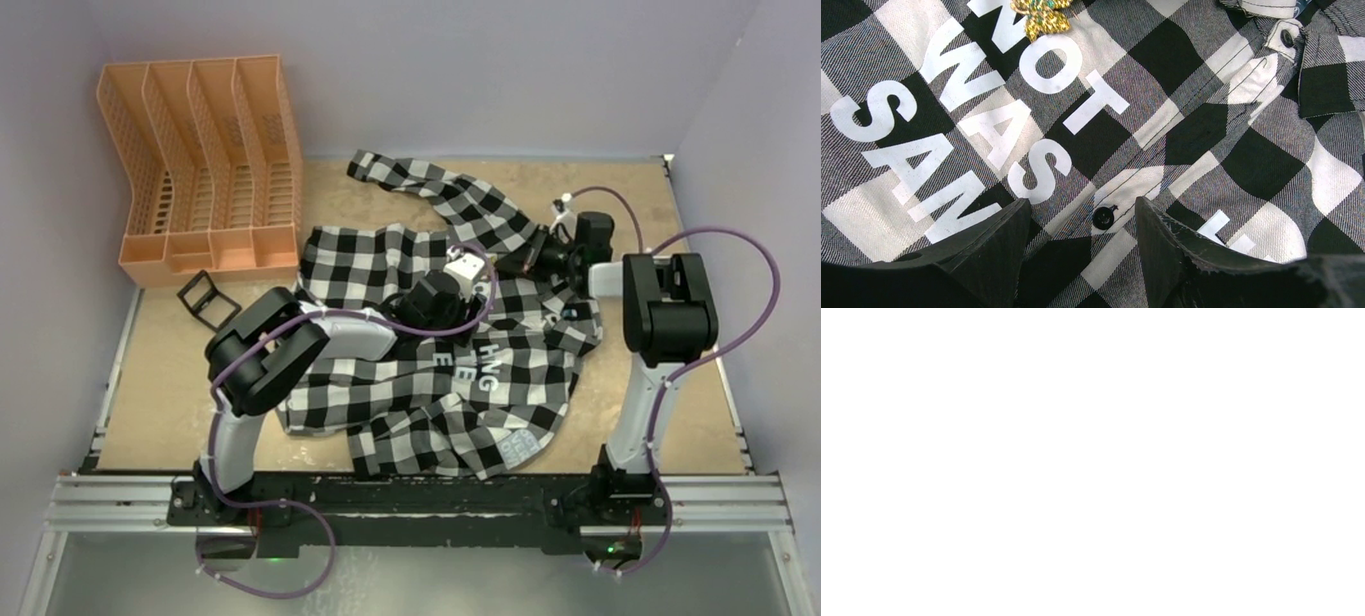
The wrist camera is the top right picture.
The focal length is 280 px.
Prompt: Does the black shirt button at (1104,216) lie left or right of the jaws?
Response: right

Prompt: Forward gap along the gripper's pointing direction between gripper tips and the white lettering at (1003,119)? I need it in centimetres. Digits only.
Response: 3.6

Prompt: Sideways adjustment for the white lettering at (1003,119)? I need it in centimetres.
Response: left 4.4

